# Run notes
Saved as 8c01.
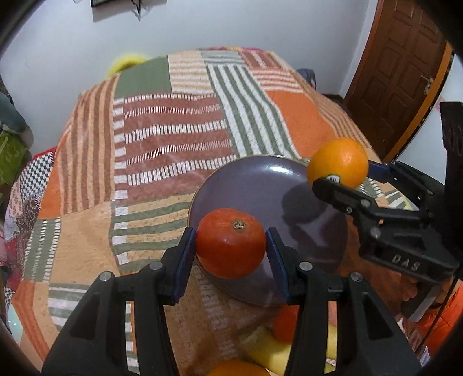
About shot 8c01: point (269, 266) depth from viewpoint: 179 millimeters
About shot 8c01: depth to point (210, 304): 144 millimeters
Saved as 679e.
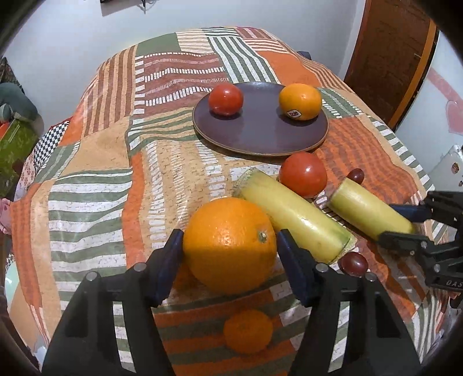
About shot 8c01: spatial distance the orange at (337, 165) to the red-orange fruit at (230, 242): 98 millimeters
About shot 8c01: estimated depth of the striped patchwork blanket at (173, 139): 254 millimeters
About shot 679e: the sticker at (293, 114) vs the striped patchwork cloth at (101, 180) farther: the sticker
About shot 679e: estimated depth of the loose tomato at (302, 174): 147 millimeters
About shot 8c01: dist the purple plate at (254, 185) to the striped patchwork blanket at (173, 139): 140 millimeters
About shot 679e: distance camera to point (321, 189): 149 millimeters
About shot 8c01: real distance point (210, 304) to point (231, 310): 21 millimeters
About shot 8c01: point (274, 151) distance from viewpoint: 289 millimeters
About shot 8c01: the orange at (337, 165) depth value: 121 millimeters
